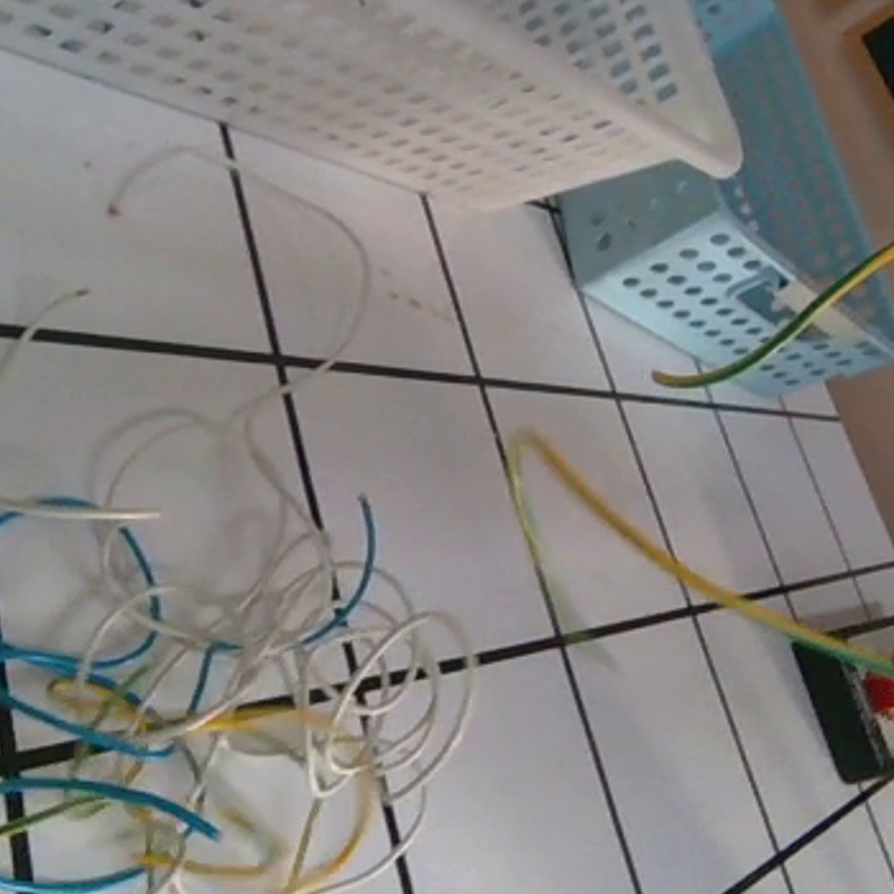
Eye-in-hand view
With the gripper held still, toward which side of the image should the blue basket at pixel [701, 259] be moved to come in line with it?
left
Would the gripper's fingertips pass the blue basket at pixel [701, 259] on a forward move of 560 mm? Return a boolean.
True
